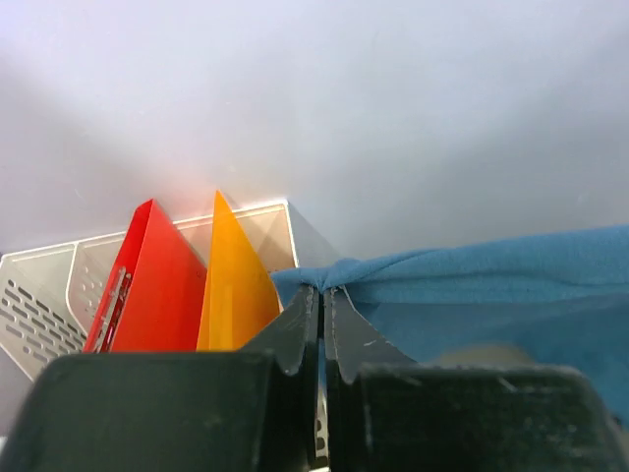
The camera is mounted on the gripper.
- Compare the depth of pixel x=151, y=347 and pixel x=486, y=290; which is closer to the camera?
(a) pixel x=151, y=347
(b) pixel x=486, y=290
- (b)
- Given 19 centimetres, is pixel x=103, y=83 nearer the camera than that?
(a) Yes
(b) No
- (b)
- What is the direct line distance between pixel x=19, y=169 and pixel x=298, y=174?
(a) 6.1 centimetres
(b) 26.9 centimetres
(c) 2.9 centimetres
(d) 12.8 centimetres
- (b)
- Say which is nearer to the lens: pixel x=298, y=174 or pixel x=44, y=66.
(a) pixel x=44, y=66
(b) pixel x=298, y=174
- (a)
- Camera-to-pixel x=19, y=169 range?
(a) 141.1 centimetres
(b) 279.9 centimetres
(c) 71.1 centimetres
(d) 35.8 centimetres
- (d)
- Compute the norm of the vector from pixel x=486, y=290 to pixel x=207, y=172.
(a) 22.0 centimetres
(b) 14.9 centimetres
(c) 10.2 centimetres
(d) 32.3 centimetres
- (d)
- Pixel x=44, y=66 and pixel x=103, y=83: distance?
(a) 1.0 centimetres
(b) 2.0 centimetres
(c) 8.0 centimetres
(d) 4.0 centimetres
- (d)
